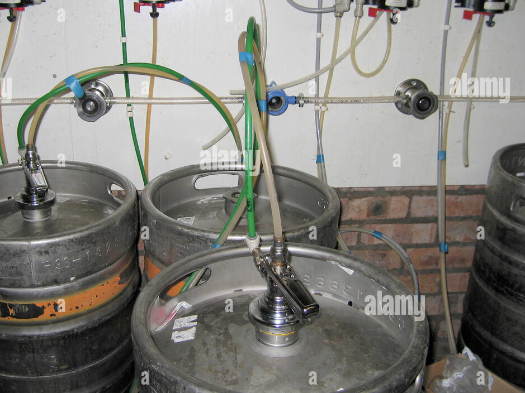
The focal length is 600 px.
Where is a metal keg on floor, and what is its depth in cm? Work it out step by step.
Location: (282, 361)
Edges: (134, 346), (426, 350)
Apparent size = √((426 - 134)² + (350 - 346)²) = 292 px
Physical size ≈ 38.4 cm
Distance = focal length × physical size / apparent size = 600 × 38.4 / 292 = 78.9 cm
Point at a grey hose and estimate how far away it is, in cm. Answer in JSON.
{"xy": [317, 67], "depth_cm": 130.0}
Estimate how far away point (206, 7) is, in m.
1.23
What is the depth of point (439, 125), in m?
1.40
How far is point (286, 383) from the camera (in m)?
0.75
